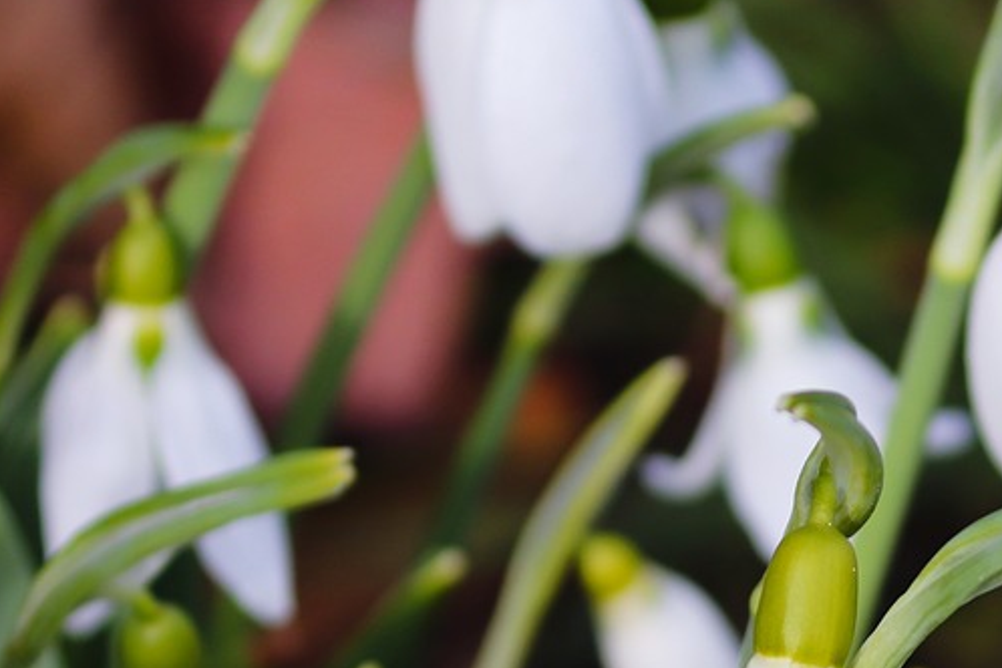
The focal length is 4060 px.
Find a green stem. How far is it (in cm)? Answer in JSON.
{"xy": [359, 298], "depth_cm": 24.8}
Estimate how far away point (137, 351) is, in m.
0.23
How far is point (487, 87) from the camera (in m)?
0.23
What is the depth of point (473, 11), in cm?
22.7
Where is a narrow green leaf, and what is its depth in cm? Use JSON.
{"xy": [544, 578], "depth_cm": 24.0}
